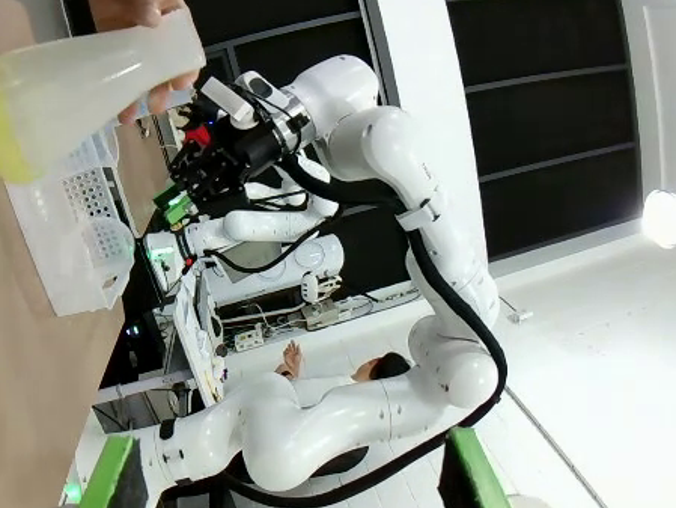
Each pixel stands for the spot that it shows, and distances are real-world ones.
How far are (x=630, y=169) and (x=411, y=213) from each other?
525.1cm

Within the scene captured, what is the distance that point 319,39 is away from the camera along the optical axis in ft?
13.316

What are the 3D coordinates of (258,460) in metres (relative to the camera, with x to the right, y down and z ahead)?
(-0.116, 0.304, 0.761)

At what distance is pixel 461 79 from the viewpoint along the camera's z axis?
4.313m

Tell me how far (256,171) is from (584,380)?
3.389 meters

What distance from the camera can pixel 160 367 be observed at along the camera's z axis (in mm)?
2824

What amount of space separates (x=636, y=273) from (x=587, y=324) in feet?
3.211

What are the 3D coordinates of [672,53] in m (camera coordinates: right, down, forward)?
(3.039, -1.846, 4.074)

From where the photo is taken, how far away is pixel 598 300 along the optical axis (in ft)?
13.880

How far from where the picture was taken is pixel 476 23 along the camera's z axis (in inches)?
164.06

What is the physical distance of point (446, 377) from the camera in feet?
2.711

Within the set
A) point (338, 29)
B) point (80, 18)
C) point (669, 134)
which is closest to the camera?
point (80, 18)

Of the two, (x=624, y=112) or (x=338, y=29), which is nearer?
(x=338, y=29)

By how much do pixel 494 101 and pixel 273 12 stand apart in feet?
6.473

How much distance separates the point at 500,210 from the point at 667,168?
181.9 centimetres

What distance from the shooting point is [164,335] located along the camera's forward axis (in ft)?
8.850

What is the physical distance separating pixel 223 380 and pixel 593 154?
4.167m

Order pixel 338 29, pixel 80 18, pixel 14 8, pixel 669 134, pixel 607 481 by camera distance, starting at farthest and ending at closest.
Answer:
pixel 669 134 > pixel 338 29 > pixel 80 18 > pixel 607 481 > pixel 14 8

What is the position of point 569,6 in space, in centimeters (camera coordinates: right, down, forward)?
(210.9, -223.7, 428.6)

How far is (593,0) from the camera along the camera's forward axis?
4307 mm

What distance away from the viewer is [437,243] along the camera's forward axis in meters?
0.734

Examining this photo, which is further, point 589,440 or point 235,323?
point 235,323

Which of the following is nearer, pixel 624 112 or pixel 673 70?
pixel 673 70
